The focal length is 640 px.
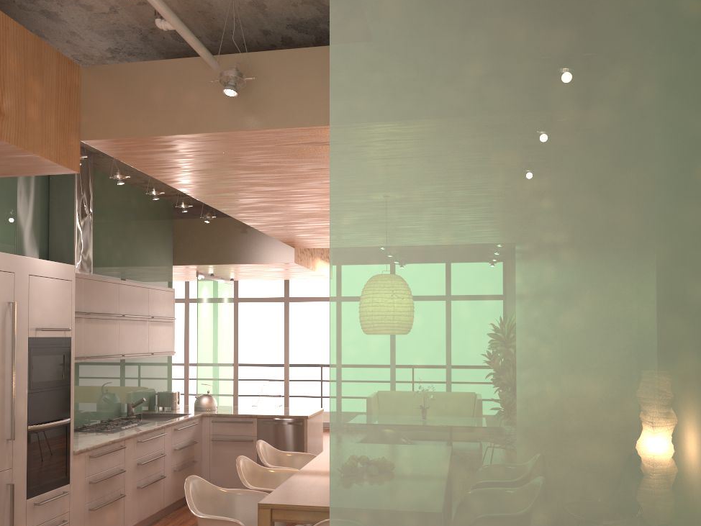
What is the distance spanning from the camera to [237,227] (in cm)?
779

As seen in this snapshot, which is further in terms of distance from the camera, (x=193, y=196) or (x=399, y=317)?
(x=193, y=196)

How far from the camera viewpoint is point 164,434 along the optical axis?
5.90 metres

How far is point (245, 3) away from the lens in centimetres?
327

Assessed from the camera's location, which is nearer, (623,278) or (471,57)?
(623,278)

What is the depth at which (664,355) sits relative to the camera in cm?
184

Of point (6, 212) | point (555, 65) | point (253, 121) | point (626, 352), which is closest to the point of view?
point (626, 352)

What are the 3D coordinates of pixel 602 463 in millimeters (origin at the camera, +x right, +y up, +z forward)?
(747, -591, 1835)

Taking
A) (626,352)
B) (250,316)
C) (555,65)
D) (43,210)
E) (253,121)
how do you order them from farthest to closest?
(250,316)
(43,210)
(253,121)
(555,65)
(626,352)

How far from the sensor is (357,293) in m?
2.03

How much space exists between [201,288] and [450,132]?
283 inches

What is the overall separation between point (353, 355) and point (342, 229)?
406mm

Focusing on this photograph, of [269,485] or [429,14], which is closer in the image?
[429,14]

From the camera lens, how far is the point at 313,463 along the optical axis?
4.58 m

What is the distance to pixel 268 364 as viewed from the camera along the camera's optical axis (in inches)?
475

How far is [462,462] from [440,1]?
144 cm

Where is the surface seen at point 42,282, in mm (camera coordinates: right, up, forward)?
(-2125, -136, 4385)

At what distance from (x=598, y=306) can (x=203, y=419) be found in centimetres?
572

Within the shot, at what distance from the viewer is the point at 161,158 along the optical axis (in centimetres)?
380

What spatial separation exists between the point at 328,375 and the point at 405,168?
10.1 m

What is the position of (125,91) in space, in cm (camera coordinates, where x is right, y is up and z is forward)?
(-118, 90, 345)

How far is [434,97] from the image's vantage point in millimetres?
2054

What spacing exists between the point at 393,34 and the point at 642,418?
1408mm
